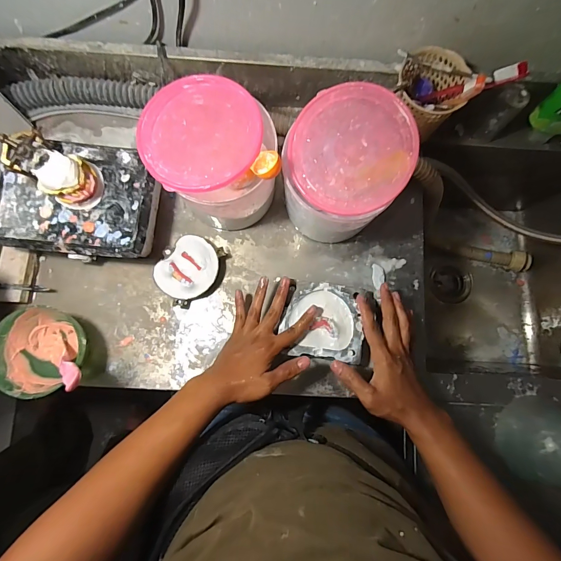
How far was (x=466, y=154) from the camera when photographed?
73.4 cm

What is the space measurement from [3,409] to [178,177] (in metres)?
1.47

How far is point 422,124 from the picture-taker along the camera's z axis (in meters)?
0.48

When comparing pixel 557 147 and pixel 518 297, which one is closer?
pixel 557 147

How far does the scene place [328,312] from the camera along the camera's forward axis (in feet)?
1.70

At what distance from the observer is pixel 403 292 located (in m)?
0.56

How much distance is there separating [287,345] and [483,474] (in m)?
0.28

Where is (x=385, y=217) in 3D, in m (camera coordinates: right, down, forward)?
(0.181, -0.108, 0.572)

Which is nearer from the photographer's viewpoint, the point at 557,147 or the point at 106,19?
the point at 106,19

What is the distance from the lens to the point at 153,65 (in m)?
0.53

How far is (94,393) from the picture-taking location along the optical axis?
3.952 feet

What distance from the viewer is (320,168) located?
423mm

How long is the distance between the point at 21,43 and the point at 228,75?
12.03 inches

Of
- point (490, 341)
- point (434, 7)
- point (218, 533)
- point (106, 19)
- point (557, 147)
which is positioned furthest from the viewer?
point (490, 341)

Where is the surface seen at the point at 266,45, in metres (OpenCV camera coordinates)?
(-0.021, -0.360, 0.512)

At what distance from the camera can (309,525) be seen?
29.9 centimetres

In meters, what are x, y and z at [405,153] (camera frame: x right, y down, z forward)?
(0.152, -0.154, 0.401)

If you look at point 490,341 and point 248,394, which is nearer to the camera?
point 248,394

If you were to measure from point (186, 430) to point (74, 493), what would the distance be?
0.390 feet

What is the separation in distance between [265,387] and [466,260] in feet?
2.17

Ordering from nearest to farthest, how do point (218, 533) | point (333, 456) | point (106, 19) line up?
point (218, 533) → point (333, 456) → point (106, 19)

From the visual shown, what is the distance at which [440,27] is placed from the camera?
0.46 metres

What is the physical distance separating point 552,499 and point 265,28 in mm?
852
